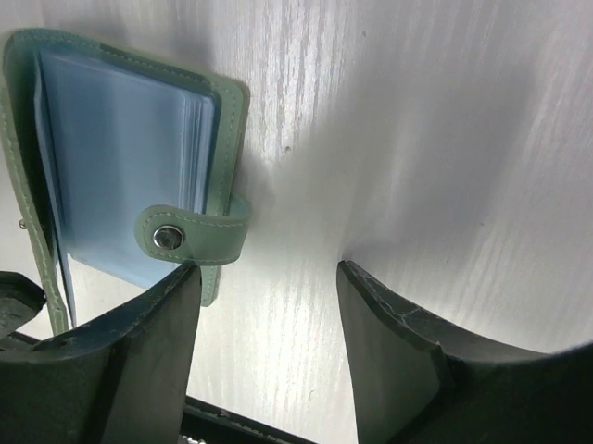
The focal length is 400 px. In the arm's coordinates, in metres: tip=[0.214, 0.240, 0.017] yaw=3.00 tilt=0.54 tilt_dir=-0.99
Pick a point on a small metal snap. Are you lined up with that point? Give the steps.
Small metal snap: at (169, 236)
Going straight down, the gripper lands at: (280, 250)
Gap right in the picture ≈ -0.022 m
Gap up in the picture ≈ 0.023 m
Picture right, in the arm's axes = (cos(yaw), sin(yaw)) = (cos(3.00), sin(3.00)) = (-0.990, 0.141)
Picture up, in the arm's axes = (-sin(yaw), cos(yaw)) = (-0.141, -0.990)
Move = gap right × picture right + gap up × picture up = -0.022 × (-0.990, 0.141) + 0.023 × (-0.141, -0.990) = (0.019, -0.026) m
New position = tip + move = (0.214, 0.240) + (0.019, -0.026) = (0.233, 0.214) m
Distance to move = √(0.019² + (-0.026)²) = 0.032 m
Lined up (within 0.02 m)? 0.032 ≥ 0.02, so no
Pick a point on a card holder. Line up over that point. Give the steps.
Card holder: at (122, 124)
Going straight down, the gripper lands at: (280, 250)
Gap right in the picture ≈ -0.051 m
Gap up in the picture ≈ 0.050 m
Picture right, in the arm's axes = (cos(yaw), sin(yaw)) = (cos(3.00), sin(3.00)) = (-0.990, 0.141)
Picture up, in the arm's axes = (-sin(yaw), cos(yaw)) = (-0.141, -0.990)
Move = gap right × picture right + gap up × picture up = -0.051 × (-0.990, 0.141) + 0.050 × (-0.141, -0.990) = (0.043, -0.057) m
New position = tip + move = (0.214, 0.240) + (0.043, -0.057) = (0.257, 0.183) m
Distance to move = √(0.043² + (-0.057)²) = 0.071 m
Lined up to begin with (within 0.02 m)? 0.071 ≥ 0.02, so no
